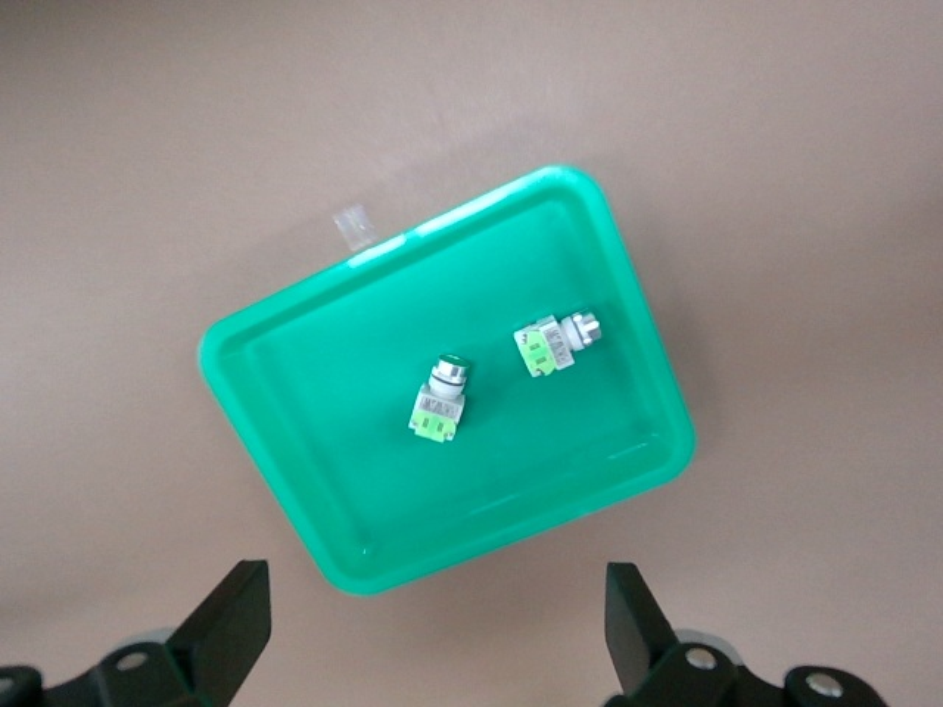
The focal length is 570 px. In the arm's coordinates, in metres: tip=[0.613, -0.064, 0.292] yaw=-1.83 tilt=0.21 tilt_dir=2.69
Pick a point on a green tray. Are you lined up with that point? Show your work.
Green tray: at (316, 371)
Spot straight below the gripper: (477, 327)
Gap right in the picture ~ -0.133 m
Gap up in the picture ~ -0.035 m
Picture right, in the arm's axes = (cos(yaw), sin(yaw)) = (cos(-1.83), sin(-1.83)) = (-0.256, -0.967)
Picture up, in the arm's axes = (-sin(yaw), cos(yaw)) = (0.967, -0.256)
Move = gap right * picture right + gap up * picture up = -0.133 * (-0.256, -0.967) + (-0.035) * (0.967, -0.256) = (0.000, 0.138) m
Target = tip + move = (0.613, -0.064) + (0.000, 0.138) = (0.613, 0.074) m
Length of the move = sqrt(0.000**2 + 0.138**2) = 0.138 m
Lined up (within 0.02 m)? 0.138 >= 0.02, so no
